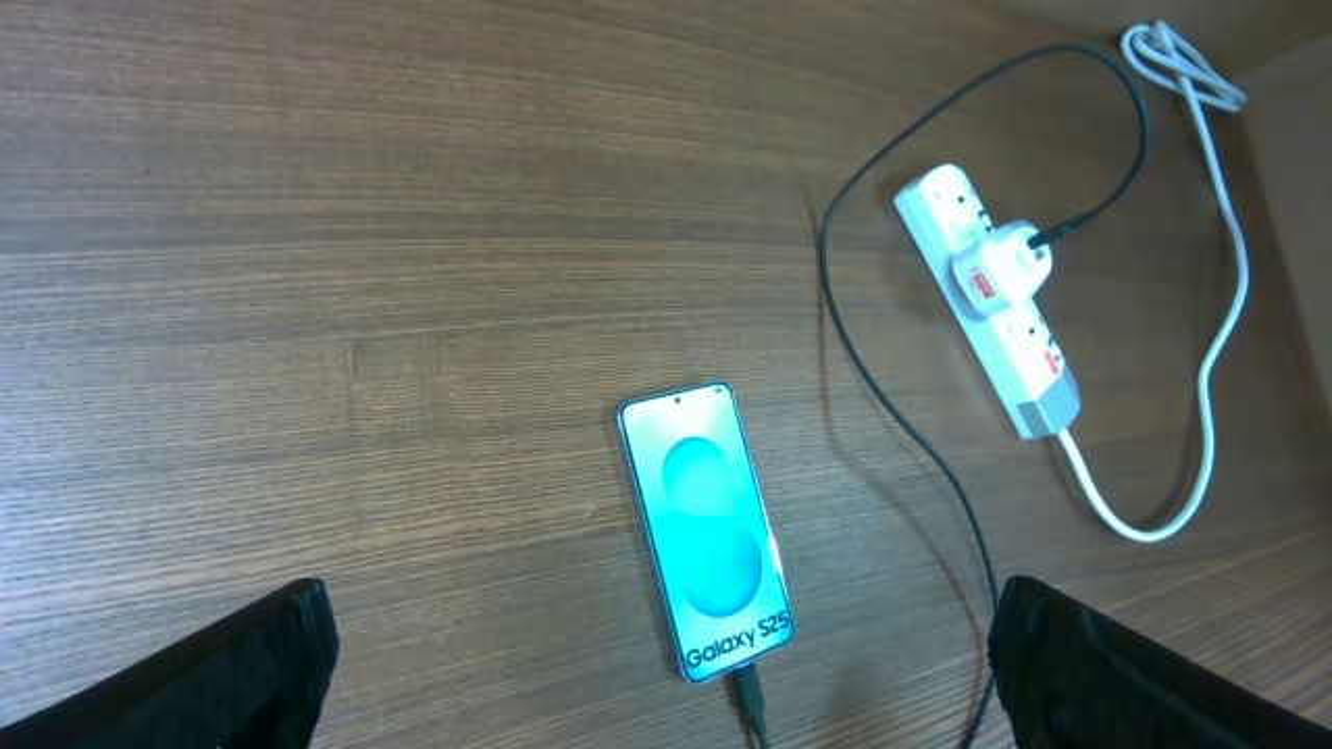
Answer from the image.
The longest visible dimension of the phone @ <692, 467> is 14.7 cm.
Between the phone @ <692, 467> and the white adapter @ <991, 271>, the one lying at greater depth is the white adapter.
